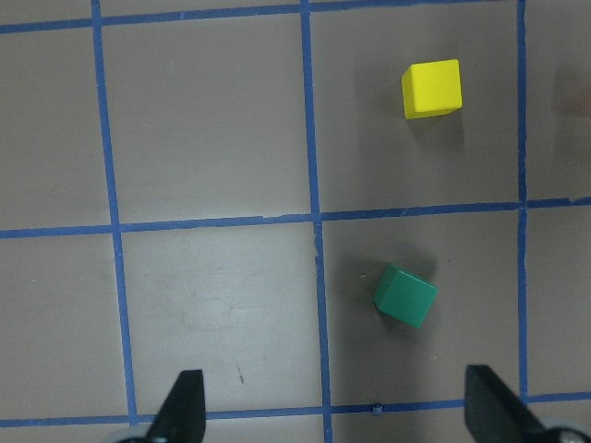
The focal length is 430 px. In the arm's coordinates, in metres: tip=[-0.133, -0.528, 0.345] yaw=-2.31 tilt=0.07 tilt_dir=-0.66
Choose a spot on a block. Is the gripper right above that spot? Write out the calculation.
Block: at (431, 87)
Going straight down, the gripper lands at: (312, 259)
Offset right in the image ≈ 0.125 m
Offset up in the image ≈ 0.183 m
Image right, in the arm's axes = (cos(yaw), sin(yaw)) = (cos(-2.31), sin(-2.31)) = (-0.674, -0.739)
Image up, in the arm's axes = (-sin(yaw), cos(yaw)) = (0.739, -0.674)
Move = offset right × image right + offset up × image up = 0.125 × (-0.674, -0.739) + 0.183 × (0.739, -0.674) = (0.051, -0.216) m
Target = tip + move = (-0.133, -0.528) + (0.051, -0.216) = (-0.082, -0.744) m
Length of the move = √(0.051² + (-0.216)²) = 0.222 m
Lined up (within 0.02 m)? 0.222 ≥ 0.02, so no
